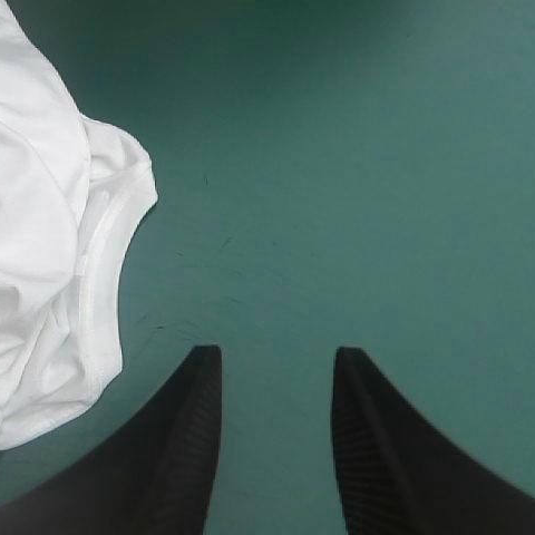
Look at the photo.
Q1. Is the T-shirt located at (6,223) still farther away than 4.7 inches along the line the tool tip is pointing?
1) No
2) Yes
A1. 2

Q2. Is the T-shirt located at (6,223) on the left or right of the gripper as seen in the photo?
1) right
2) left
A2. 2

